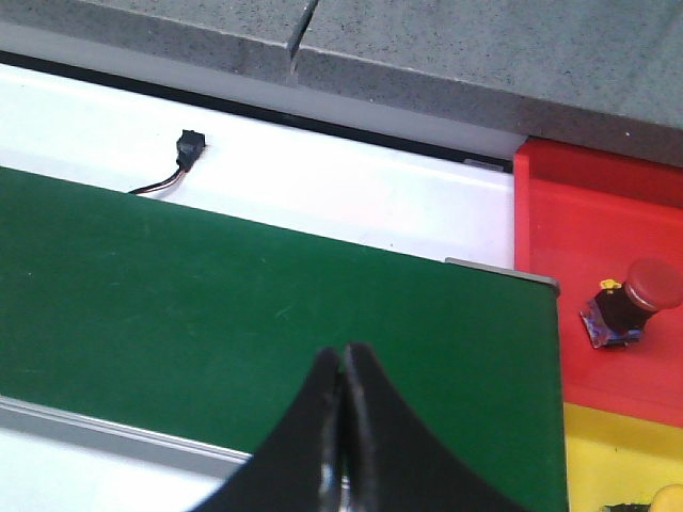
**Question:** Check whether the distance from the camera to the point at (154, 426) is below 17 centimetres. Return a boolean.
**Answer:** False

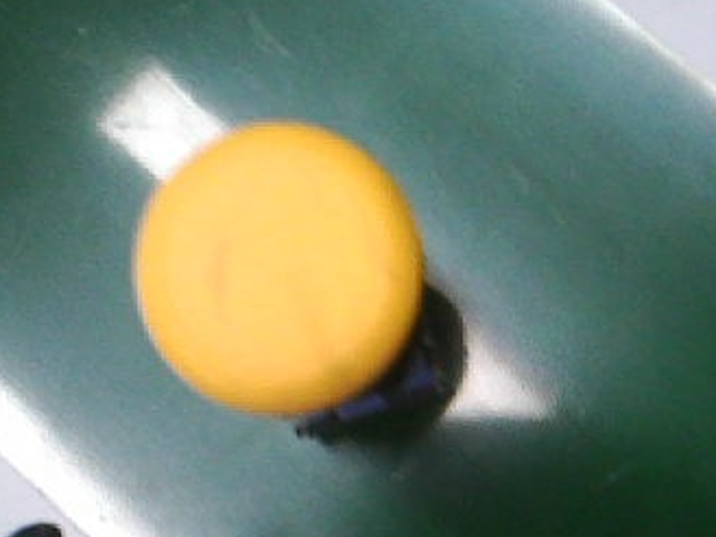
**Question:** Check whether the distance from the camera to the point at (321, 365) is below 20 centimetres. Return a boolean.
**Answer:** True

